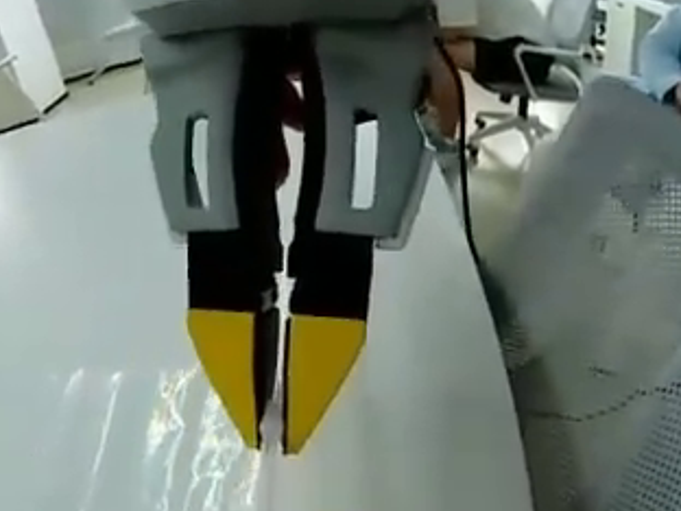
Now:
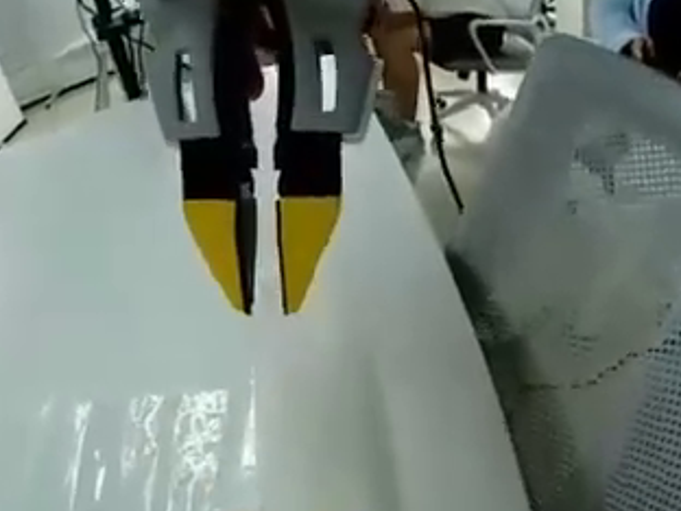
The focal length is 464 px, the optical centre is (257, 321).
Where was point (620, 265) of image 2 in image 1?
[643, 305]
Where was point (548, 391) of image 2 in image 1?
[561, 420]
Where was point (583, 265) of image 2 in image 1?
[608, 301]
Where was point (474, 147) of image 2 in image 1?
[509, 171]
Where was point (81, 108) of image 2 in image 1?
[125, 87]
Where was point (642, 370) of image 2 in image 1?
[652, 406]
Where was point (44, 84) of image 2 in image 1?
[90, 60]
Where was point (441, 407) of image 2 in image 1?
[459, 420]
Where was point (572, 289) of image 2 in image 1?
[595, 322]
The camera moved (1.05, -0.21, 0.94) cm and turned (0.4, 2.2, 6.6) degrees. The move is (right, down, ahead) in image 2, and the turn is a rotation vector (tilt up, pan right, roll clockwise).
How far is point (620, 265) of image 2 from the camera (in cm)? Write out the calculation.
In image 1: (643, 305)
Lens distortion: too large to triangulate
Depth by eye ≈ 17.0 cm
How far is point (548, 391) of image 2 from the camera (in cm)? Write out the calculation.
In image 1: (561, 420)
Lens distortion: too large to triangulate
Depth by eye ≈ 20.7 cm
